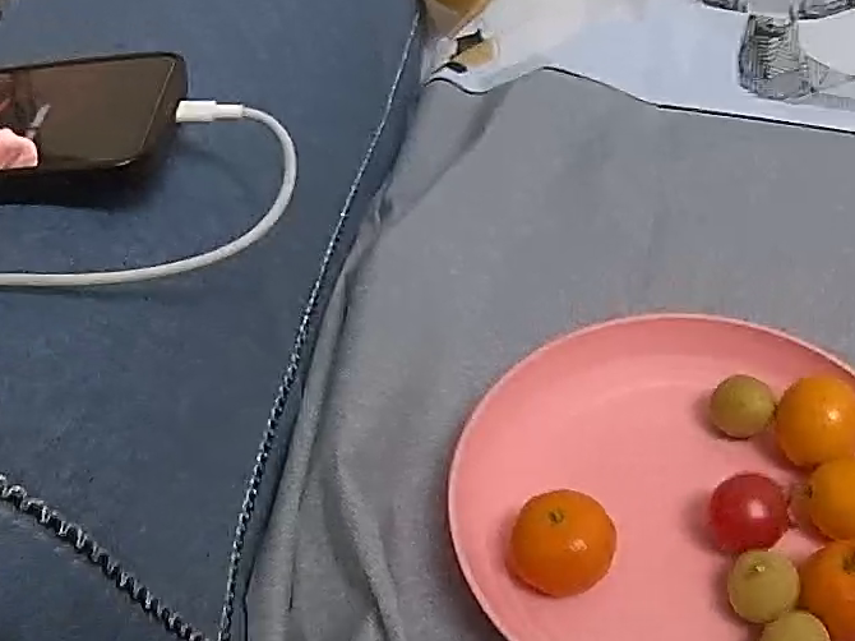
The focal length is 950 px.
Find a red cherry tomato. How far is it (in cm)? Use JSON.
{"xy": [749, 510], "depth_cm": 33.9}
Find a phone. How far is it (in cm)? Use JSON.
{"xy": [32, 130], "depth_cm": 29.1}
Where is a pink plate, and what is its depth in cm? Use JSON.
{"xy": [600, 413], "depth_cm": 40.2}
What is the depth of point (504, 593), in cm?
34.4
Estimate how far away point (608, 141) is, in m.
0.542
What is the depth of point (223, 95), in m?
0.358
